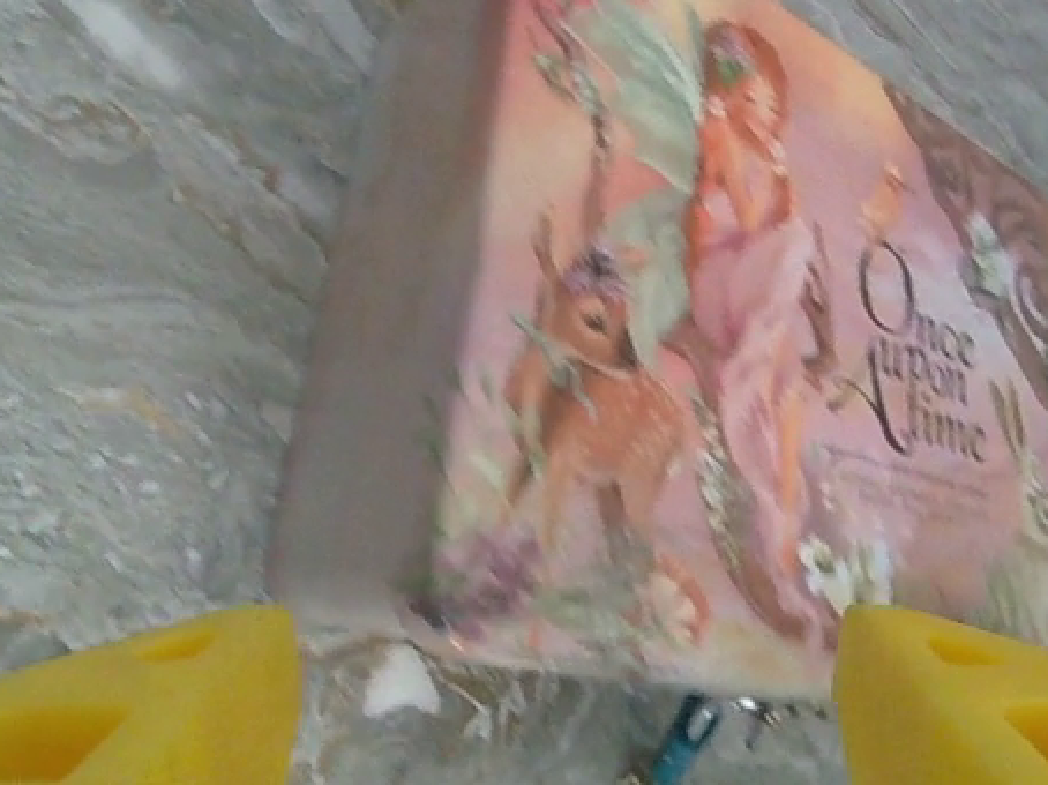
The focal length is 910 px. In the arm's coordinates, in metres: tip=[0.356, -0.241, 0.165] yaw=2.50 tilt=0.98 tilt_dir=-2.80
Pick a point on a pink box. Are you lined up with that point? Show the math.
Pink box: at (689, 370)
Where the gripper would land if it went straight down: (136, 621)
Gap right in the picture ≈ 0.087 m
Gap up in the picture ≈ 0.055 m
Picture right, in the arm's axes = (cos(yaw), sin(yaw)) = (cos(2.50), sin(2.50)) = (-0.801, 0.598)
Picture up, in the arm's axes = (-sin(yaw), cos(yaw)) = (-0.598, -0.801)
Move = gap right · picture right + gap up · picture up = 0.087 · (-0.801, 0.598) + 0.055 · (-0.598, -0.801) = (-0.103, 0.008) m
Goal = tip + move = (0.356, -0.241) + (-0.103, 0.008) = (0.253, -0.233) m
Distance to move = √((-0.103)² + 0.008²) = 0.103 m
Lined up (within 0.02 m)? 0.103 ≥ 0.02, so no
